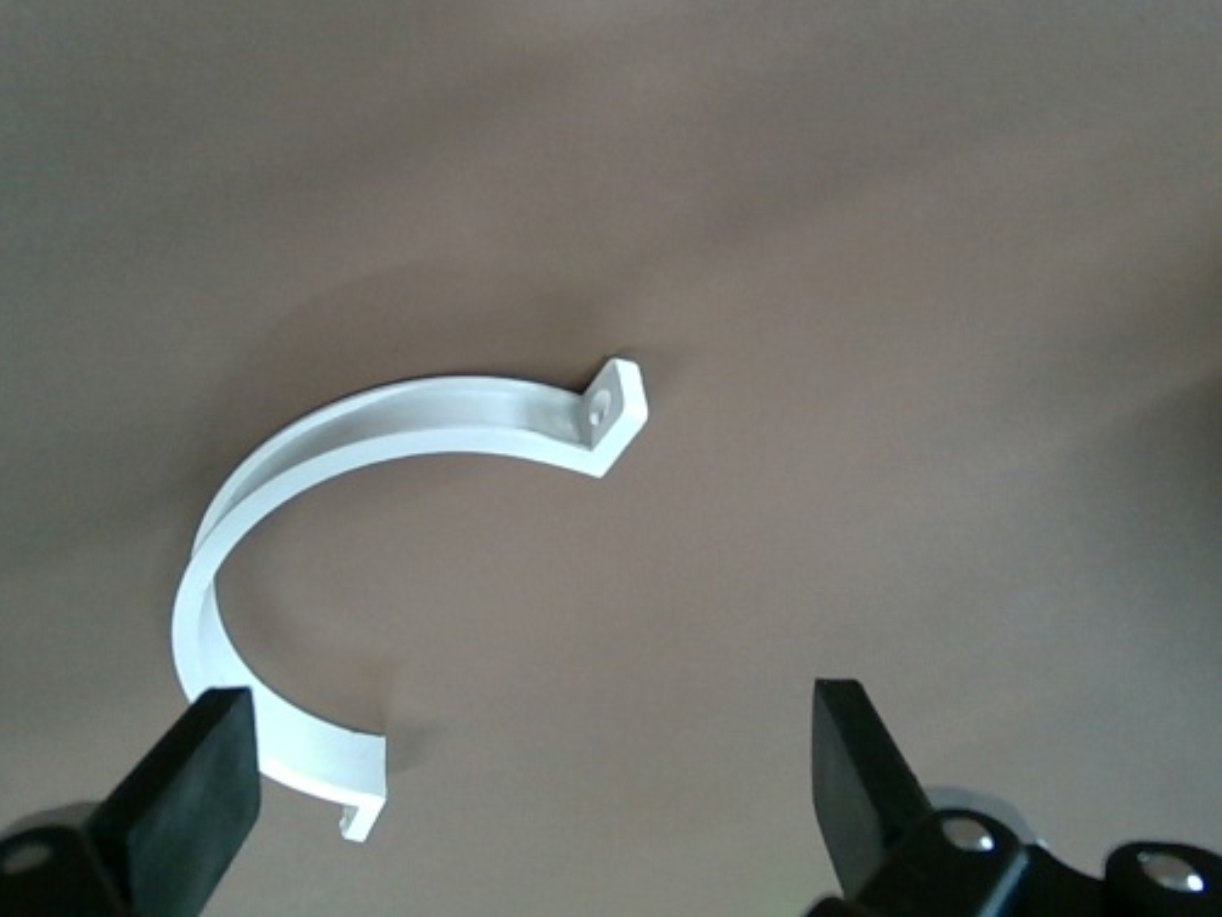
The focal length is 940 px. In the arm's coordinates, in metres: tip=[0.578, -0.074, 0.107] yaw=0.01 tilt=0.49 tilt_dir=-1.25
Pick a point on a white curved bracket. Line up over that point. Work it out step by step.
White curved bracket: pixel (338, 457)
Spot straight below the gripper: (490, 355)
Error right in the image: about -0.042 m
Error up in the image: about -0.011 m
Image right, in the arm's axes = (cos(yaw), sin(yaw)) = (cos(0.01), sin(0.01)) = (1.000, 0.010)
Image up, in the arm's axes = (-sin(yaw), cos(yaw)) = (-0.010, 1.000)
Move = error right * image right + error up * image up = -0.042 * (1.000, 0.010) + (-0.011) * (-0.010, 1.000) = (-0.042, -0.011) m
Goal = tip + move = (0.578, -0.074) + (-0.042, -0.011) = (0.536, -0.085) m
Distance to move = sqrt((-0.042)^2 + (-0.011)^2) = 0.043 m
Lined up before moving (within 0.02 m)? 0.043 >= 0.02, so no
